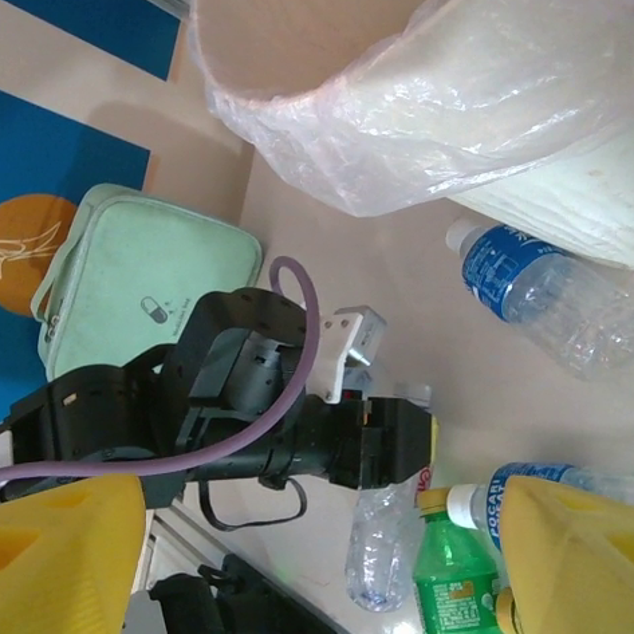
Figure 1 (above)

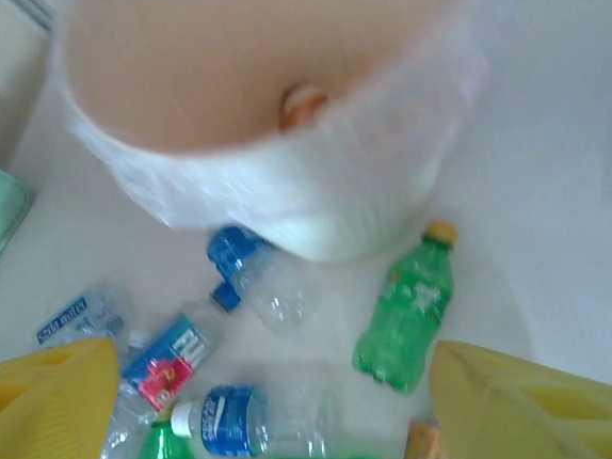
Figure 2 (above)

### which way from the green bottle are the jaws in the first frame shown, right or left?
left

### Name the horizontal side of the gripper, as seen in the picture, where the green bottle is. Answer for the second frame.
left

